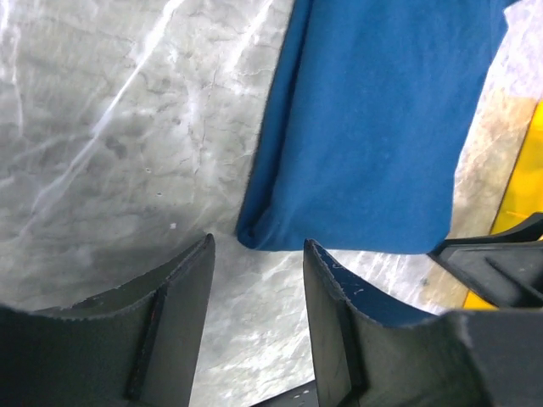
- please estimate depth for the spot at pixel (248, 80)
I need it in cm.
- 14.2 cm.
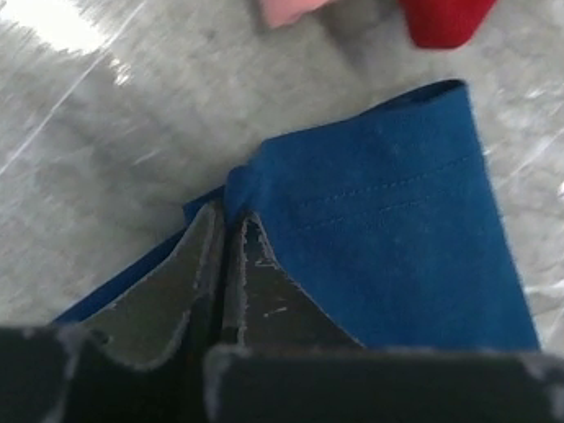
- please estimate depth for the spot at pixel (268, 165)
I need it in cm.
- 17.3 cm.
